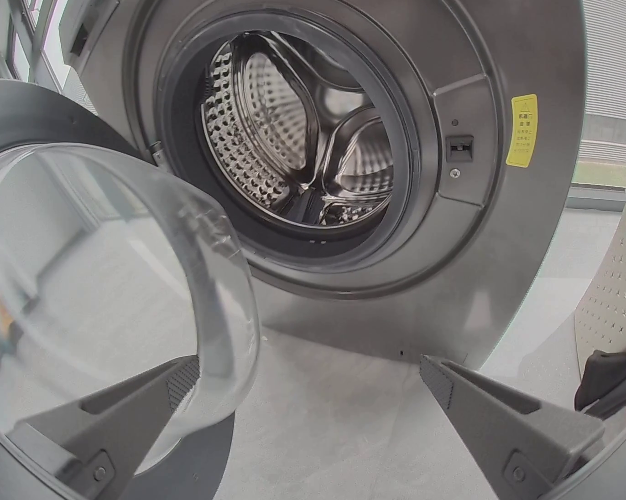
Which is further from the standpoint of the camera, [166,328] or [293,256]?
[166,328]

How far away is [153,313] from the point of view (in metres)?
0.863

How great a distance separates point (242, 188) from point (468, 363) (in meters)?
0.538

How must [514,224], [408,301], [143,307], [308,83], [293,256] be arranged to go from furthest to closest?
1. [143,307]
2. [308,83]
3. [293,256]
4. [408,301]
5. [514,224]

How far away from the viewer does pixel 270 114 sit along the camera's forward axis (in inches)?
18.84

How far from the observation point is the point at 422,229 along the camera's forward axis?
22.7cm

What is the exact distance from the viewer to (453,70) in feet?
0.396

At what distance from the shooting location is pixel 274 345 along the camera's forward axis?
0.614 m

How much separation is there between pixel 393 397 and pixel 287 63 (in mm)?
714

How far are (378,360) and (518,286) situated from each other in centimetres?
36.1

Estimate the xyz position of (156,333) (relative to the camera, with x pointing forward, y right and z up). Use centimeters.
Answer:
(77.2, -58.9, -32.6)

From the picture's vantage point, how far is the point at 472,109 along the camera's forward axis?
0.133 meters

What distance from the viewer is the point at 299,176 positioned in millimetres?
582

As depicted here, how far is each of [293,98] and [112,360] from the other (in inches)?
44.50

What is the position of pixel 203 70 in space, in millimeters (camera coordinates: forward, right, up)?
(216, -126, 209)

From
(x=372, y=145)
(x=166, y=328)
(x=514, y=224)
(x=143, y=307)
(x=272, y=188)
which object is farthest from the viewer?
(x=143, y=307)

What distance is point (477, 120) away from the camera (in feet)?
0.448

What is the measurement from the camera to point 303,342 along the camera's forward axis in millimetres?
596

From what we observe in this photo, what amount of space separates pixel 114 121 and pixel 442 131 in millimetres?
439

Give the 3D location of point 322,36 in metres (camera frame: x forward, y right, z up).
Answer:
(0.134, 0.008, 0.155)

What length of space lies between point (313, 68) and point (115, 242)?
213.1cm

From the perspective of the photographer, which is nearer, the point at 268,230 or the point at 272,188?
the point at 268,230

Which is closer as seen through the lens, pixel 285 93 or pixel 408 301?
pixel 408 301
